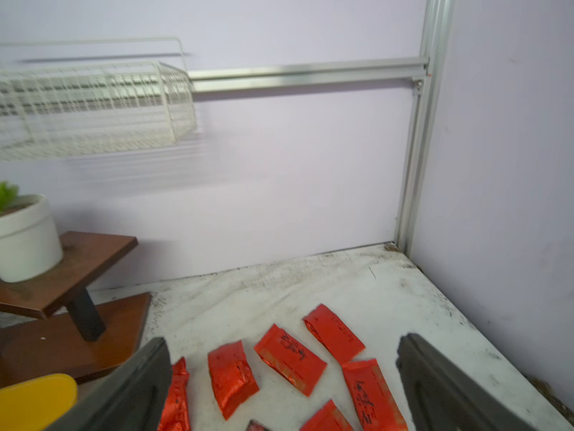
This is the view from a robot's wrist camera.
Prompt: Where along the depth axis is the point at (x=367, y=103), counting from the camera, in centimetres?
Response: The point at (x=367, y=103) appears at a camera distance of 48 cm.

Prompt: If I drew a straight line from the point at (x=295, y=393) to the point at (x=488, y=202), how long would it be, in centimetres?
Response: Going straight from the point at (x=295, y=393) to the point at (x=488, y=202) covers 41 cm.

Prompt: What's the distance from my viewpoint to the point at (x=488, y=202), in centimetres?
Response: In camera coordinates, the point at (x=488, y=202) has a depth of 40 cm.

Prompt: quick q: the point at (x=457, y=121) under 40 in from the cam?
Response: Yes

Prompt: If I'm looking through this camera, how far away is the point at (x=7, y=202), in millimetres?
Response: The point at (x=7, y=202) is at a depth of 307 mm.

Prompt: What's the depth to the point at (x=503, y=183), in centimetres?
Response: The point at (x=503, y=183) is at a depth of 37 cm.

